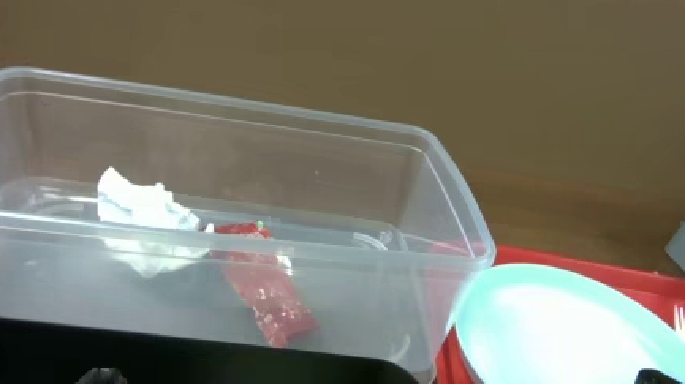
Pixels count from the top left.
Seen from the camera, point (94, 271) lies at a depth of 25 centimeters.
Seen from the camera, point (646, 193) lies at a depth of 65 centimeters.
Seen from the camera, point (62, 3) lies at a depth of 55 centimeters.
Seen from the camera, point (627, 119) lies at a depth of 60 centimeters.
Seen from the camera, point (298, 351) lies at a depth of 26 centimeters.
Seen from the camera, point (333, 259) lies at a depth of 25 centimeters.
